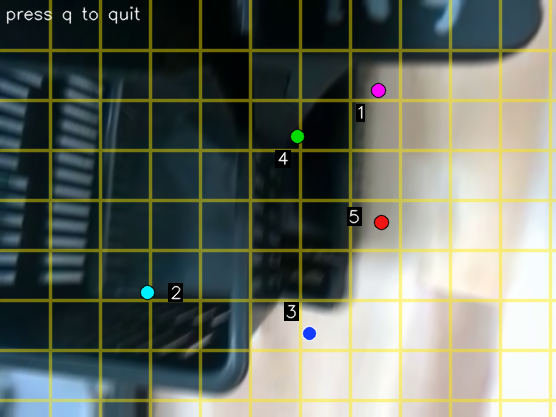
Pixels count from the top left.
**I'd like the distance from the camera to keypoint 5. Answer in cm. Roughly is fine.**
19 centimeters.

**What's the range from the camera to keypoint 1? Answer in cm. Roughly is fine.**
18 centimeters.

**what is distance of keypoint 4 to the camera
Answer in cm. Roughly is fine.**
20 centimeters.

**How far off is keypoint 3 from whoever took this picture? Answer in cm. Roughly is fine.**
22 centimeters.

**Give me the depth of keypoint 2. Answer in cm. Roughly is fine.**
20 centimeters.

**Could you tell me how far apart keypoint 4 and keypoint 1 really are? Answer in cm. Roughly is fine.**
5 centimeters.

